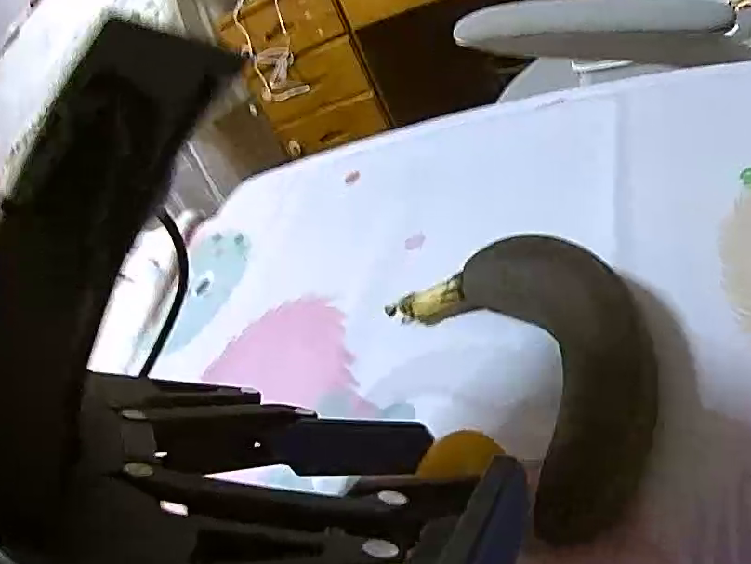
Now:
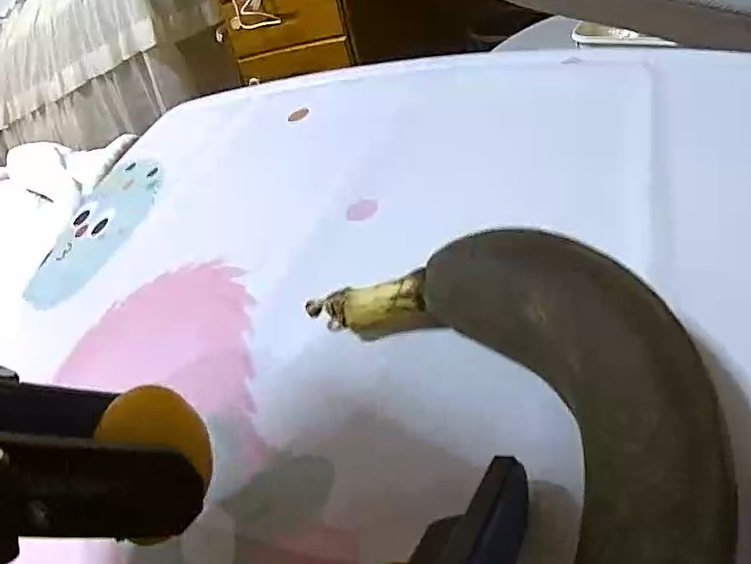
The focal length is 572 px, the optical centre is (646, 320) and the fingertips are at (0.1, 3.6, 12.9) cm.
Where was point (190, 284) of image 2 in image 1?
[291, 314]
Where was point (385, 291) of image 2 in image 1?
[437, 291]
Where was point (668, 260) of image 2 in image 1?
[628, 241]
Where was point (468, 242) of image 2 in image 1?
[489, 250]
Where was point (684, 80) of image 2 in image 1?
[644, 104]
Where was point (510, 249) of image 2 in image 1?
[517, 252]
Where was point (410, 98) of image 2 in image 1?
[432, 152]
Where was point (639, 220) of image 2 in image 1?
[607, 216]
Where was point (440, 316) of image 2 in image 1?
[476, 302]
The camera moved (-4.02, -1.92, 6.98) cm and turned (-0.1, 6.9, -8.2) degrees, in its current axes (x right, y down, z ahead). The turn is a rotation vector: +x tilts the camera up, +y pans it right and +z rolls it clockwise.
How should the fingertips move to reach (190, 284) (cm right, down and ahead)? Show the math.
In image 1: (291, 314)
Lens distortion: too large to triangulate
Depth: about 17.0 cm
Right of the camera: about -17.8 cm
Down from the camera: about -1.4 cm
Offset = (right, down, depth) - fingertips = (-17.8, -1.4, 17.0) - (0.1, 3.6, 12.9) = (-17.9, -5.0, 4.1) cm
Would the fingertips close on that exact spot? no
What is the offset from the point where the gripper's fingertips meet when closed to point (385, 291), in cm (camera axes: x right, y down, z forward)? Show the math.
In image 1: (437, 291)
Lens distortion: large, but it has little effect on this depth
Corrected for the turn = (437, 291) rotated by (0.1, -6.9, 8.2) degrees = (362, 252)
Parallax in y = 252 - 291 = -39 px
Pixels from centre = 252 - 320 = -68 px
Depth = (focal length * move down - pixels from centre * move ahead) / parallax = (572 * (-1.92) - (-68) * 6.98) / (-39) = (-1098.24 - (-474.64)) / (-39) = -623.6 / (-39) = 16.0 cm
Right of the camera: about -7.9 cm
Down from the camera: about -0.9 cm
Offset = (right, down, depth) - fingertips = (-7.9, -0.9, 16.0) - (0.1, 3.6, 12.9) = (-8.0, -4.5, 3.1) cm
Would the fingertips close on that exact spot? no
